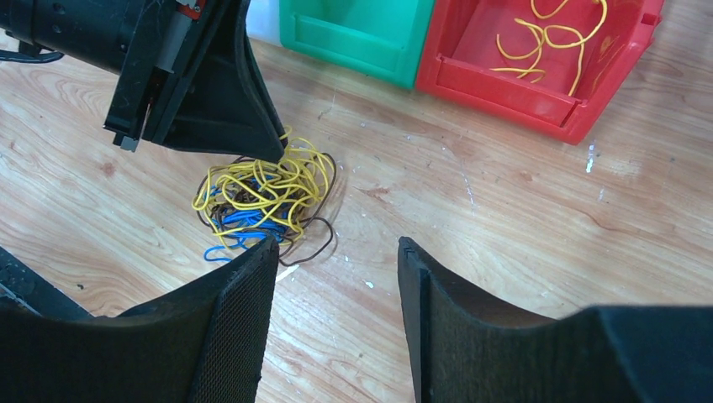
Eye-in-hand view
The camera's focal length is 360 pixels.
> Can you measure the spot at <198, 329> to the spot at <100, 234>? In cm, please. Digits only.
32.9
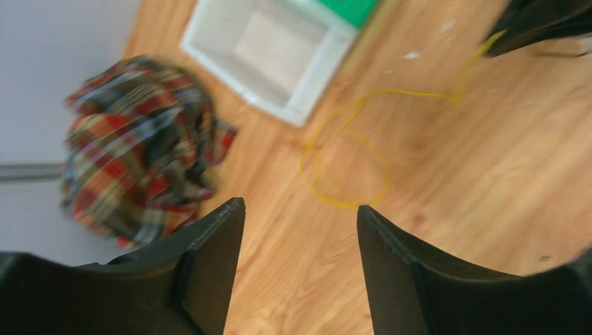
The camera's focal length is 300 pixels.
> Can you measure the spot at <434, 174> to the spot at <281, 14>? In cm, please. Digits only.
27.6
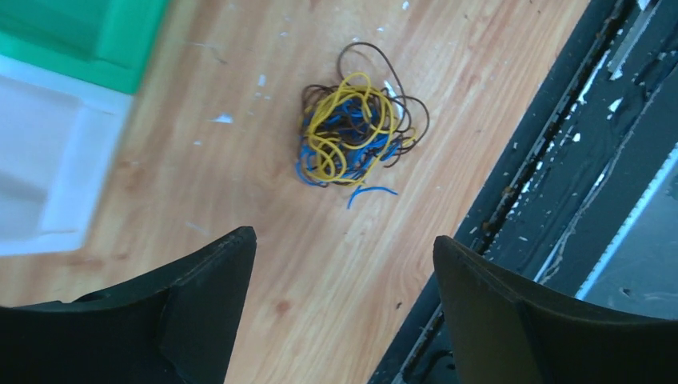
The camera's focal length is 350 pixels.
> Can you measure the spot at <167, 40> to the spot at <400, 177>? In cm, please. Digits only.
20.9
